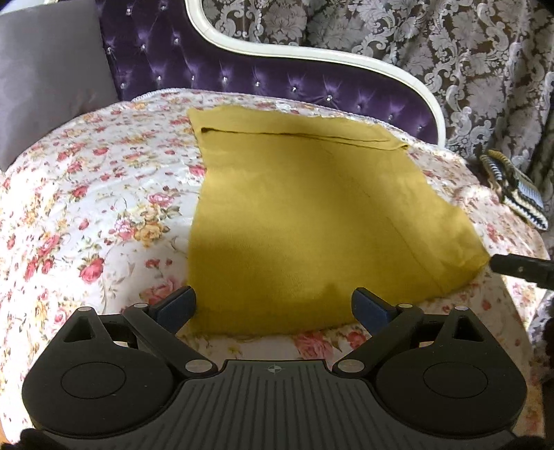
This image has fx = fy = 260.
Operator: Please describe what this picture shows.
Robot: A mustard-yellow garment is spread out on a bed with a floral cover and a purple tufted headboard, with a black gripper in the foreground.
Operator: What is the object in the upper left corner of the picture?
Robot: It is a grey cushion.
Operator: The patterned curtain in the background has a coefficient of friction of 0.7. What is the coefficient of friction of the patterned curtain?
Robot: The coefficient of friction of the patterned curtain is 0.7.
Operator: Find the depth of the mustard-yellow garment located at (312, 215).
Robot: Around 25.1 cm.
